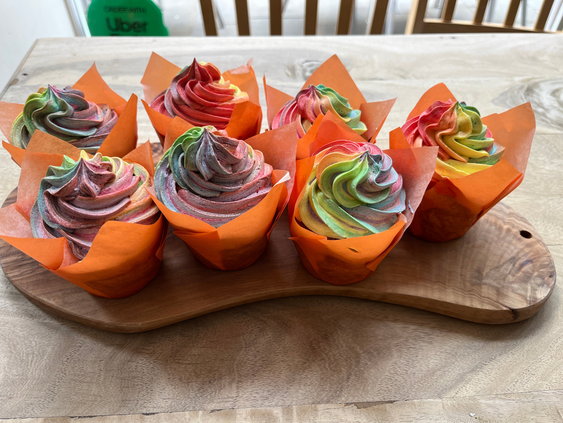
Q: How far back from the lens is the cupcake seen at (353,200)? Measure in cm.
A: 36.0
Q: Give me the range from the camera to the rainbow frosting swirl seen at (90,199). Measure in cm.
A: 35.6
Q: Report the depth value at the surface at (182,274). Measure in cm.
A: 40.1
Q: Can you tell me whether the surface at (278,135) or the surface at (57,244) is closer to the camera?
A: surface at (57,244)
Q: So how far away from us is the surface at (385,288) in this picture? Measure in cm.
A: 39.1
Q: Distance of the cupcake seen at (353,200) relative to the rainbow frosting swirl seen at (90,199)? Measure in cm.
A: 15.6
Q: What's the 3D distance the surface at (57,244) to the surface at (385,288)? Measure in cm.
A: 20.3
